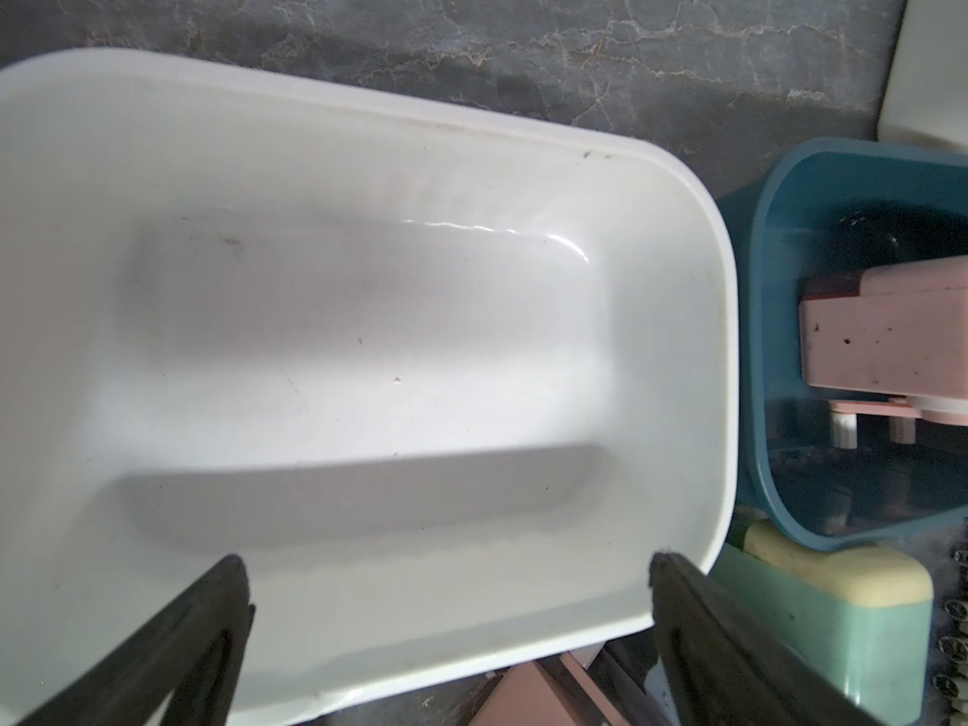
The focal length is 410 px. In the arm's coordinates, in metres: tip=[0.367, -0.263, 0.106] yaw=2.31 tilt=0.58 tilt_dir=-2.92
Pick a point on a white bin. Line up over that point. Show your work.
White bin: pixel (340, 334)
Where the gripper would land: (382, 479)
Gap right in the image ≈ -0.018 m
Gap up in the image ≈ 0.060 m
Image right, in the arm's axes = (cos(yaw), sin(yaw)) = (cos(2.31), sin(2.31)) = (-0.674, 0.739)
Image up, in the arm's axes = (-sin(yaw), cos(yaw)) = (-0.739, -0.674)
Move = gap right * image right + gap up * image up = -0.018 * (-0.674, 0.739) + 0.060 * (-0.739, -0.674) = (-0.032, -0.054) m
New position = tip + move = (0.367, -0.263) + (-0.032, -0.054) = (0.335, -0.317) m
Distance to move = sqrt((-0.032)^2 + (-0.054)^2) = 0.063 m
Lined up before moving (within 0.02 m)? 0.063 >= 0.02, so no
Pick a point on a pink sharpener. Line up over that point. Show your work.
Pink sharpener: pixel (913, 328)
Where the gripper would land: (382, 479)
Gap right in the image ≈ 0.256 m
Gap up in the image ≈ 0.064 m
Image right, in the arm's axes = (cos(yaw), sin(yaw)) = (cos(2.31), sin(2.31)) = (-0.674, 0.739)
Image up, in the arm's axes = (-sin(yaw), cos(yaw)) = (-0.739, -0.674)
Move = gap right * image right + gap up * image up = 0.256 * (-0.674, 0.739) + 0.064 * (-0.739, -0.674) = (-0.220, 0.146) m
New position = tip + move = (0.367, -0.263) + (-0.220, 0.146) = (0.147, -0.117) m
Distance to move = sqrt((-0.220)^2 + 0.146^2) = 0.264 m
Lined up before moving (within 0.02 m)? 0.264 >= 0.02, so no
